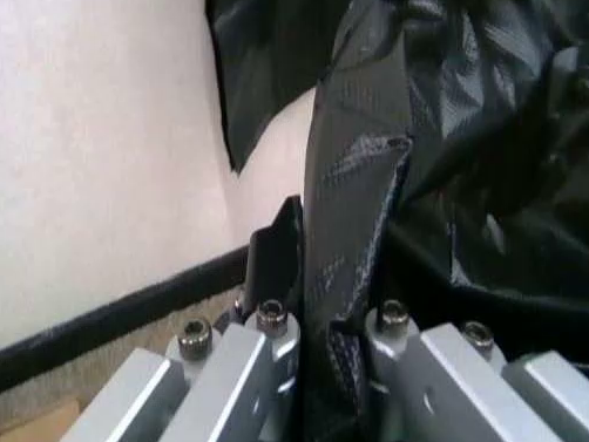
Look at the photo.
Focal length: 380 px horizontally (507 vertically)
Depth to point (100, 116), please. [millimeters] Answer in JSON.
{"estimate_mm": 345}
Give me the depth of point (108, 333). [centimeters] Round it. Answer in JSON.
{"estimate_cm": 48}
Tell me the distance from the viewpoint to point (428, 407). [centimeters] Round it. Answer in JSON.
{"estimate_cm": 8}
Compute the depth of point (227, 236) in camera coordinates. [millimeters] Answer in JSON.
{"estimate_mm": 500}
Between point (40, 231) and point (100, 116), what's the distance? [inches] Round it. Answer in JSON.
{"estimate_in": 5}
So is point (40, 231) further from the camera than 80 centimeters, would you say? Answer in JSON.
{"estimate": false}
